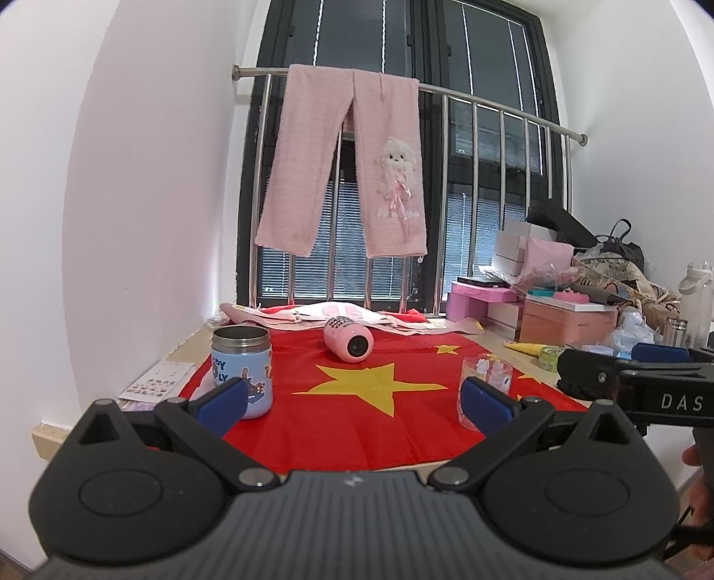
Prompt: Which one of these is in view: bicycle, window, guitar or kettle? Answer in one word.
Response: Window

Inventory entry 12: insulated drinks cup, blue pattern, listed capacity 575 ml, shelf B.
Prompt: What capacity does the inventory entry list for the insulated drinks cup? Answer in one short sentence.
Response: The listed capacity is 575 ml.

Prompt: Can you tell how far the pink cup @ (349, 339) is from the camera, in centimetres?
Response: 65.1 cm.

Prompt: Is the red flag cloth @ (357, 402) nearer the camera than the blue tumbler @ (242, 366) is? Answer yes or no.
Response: No.

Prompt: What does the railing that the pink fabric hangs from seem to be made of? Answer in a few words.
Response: Shiny, silvery metal

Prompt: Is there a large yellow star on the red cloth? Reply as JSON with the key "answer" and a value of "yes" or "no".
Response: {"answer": "yes"}

